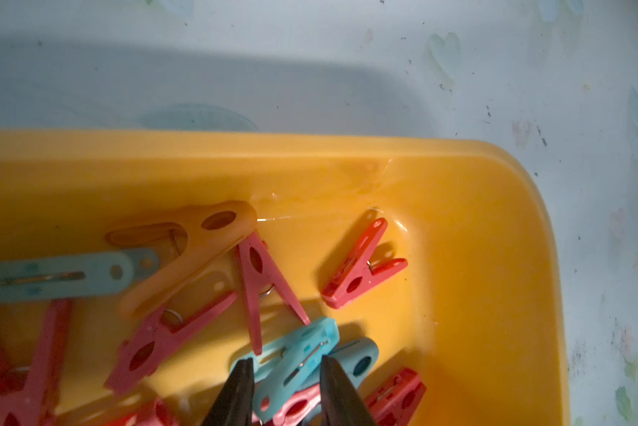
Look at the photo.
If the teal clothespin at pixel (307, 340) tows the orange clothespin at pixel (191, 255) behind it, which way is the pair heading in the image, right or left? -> right
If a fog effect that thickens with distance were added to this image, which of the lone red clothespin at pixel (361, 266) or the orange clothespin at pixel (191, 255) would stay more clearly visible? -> the orange clothespin
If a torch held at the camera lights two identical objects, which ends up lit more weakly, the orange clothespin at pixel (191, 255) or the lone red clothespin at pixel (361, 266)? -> the lone red clothespin
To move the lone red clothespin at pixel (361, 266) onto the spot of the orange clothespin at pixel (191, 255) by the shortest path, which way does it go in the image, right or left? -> left
